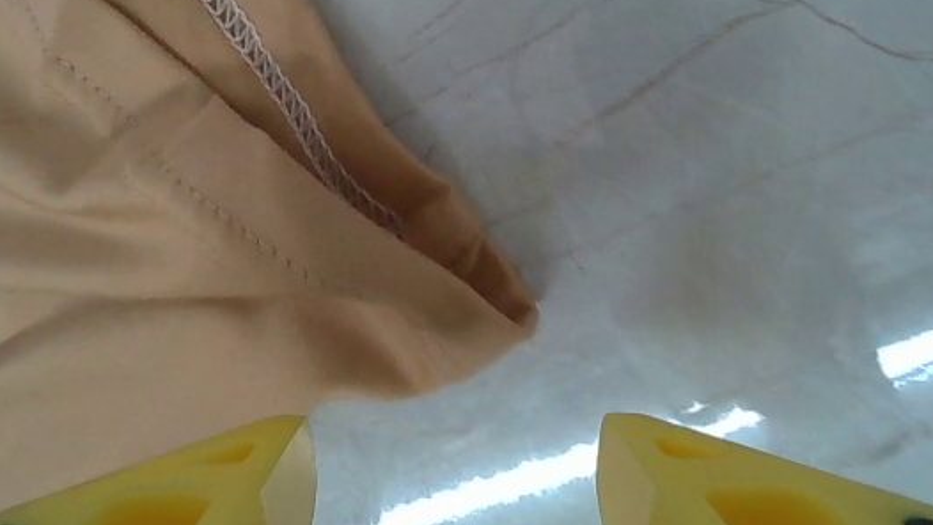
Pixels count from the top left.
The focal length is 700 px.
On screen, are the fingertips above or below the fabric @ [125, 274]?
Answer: below
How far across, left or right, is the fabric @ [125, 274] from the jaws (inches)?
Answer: 2.4 in left
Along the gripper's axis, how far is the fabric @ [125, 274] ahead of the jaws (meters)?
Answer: 0.041 m
